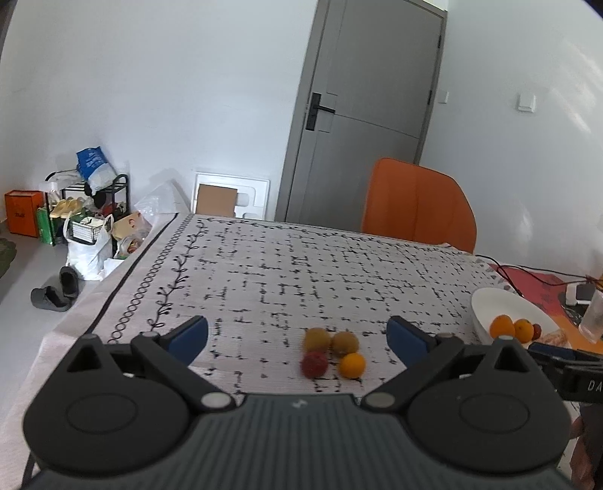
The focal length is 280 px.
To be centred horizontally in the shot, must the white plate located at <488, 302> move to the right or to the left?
left

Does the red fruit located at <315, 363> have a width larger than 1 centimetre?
yes

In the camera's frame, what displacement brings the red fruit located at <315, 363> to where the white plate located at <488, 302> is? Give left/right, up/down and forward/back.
right 28.0 centimetres, up 1.8 centimetres, forward 12.9 centimetres

